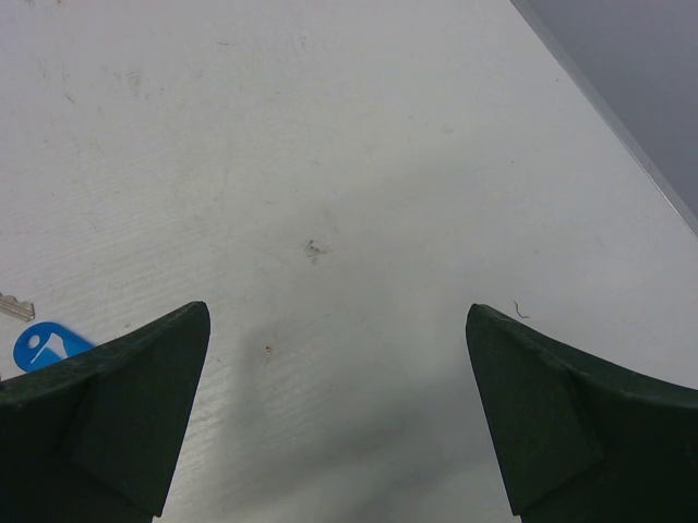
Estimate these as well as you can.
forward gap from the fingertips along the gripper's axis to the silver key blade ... 25 mm
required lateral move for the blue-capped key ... Left
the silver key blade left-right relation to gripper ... Left
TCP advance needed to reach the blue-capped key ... 10 mm
